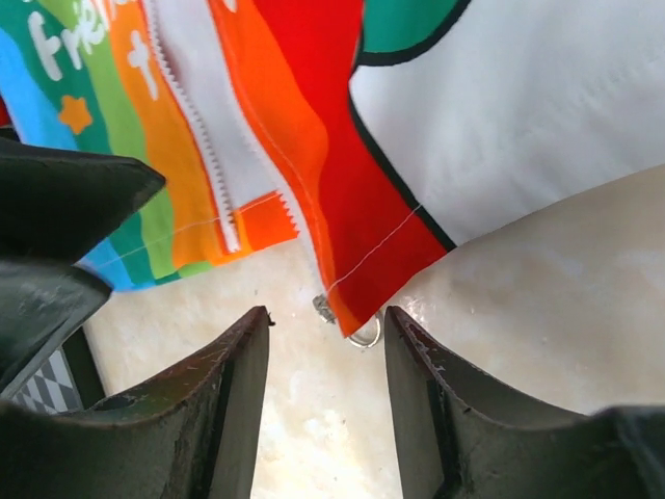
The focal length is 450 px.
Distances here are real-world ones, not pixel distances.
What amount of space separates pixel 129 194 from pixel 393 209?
0.282ft

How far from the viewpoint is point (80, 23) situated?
24.4 cm

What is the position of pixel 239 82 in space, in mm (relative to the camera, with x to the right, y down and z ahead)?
(-37, -66, 178)

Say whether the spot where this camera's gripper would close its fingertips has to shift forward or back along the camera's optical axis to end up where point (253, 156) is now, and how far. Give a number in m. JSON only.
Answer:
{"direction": "forward", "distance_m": 0.045}

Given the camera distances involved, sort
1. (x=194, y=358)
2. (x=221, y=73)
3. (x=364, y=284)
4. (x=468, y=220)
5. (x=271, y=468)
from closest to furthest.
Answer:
(x=194, y=358), (x=468, y=220), (x=364, y=284), (x=221, y=73), (x=271, y=468)

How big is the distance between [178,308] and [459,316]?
18.5cm

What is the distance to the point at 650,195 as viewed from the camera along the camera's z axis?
0.110 meters

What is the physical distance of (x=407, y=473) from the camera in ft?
0.334

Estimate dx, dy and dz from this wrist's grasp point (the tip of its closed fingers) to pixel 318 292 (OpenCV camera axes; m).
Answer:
(-0.004, -0.003, 0.046)

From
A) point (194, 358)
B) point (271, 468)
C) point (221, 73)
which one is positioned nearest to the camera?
point (194, 358)

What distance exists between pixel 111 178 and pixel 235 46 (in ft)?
0.241

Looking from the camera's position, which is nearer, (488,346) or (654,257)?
(654,257)

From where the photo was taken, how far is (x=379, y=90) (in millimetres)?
141

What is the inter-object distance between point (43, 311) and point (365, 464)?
0.501ft

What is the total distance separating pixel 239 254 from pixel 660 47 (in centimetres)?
17.2

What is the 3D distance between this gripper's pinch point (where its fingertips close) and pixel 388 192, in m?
0.046

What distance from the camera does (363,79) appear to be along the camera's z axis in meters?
0.143

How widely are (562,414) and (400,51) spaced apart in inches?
4.27

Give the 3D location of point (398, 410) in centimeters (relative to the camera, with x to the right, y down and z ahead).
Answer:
(1.7, 4.1, 11.5)

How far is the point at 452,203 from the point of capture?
0.142m

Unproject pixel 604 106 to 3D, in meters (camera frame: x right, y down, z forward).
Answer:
(0.068, -0.036, 0.110)

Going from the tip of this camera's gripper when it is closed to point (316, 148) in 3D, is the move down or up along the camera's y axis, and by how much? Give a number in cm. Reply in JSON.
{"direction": "up", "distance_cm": 5.8}

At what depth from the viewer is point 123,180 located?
13.8 centimetres

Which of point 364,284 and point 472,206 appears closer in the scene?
point 472,206

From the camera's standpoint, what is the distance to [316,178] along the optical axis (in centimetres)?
16.7

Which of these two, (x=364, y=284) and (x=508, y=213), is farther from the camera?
(x=364, y=284)

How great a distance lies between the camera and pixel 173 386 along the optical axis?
0.082 meters
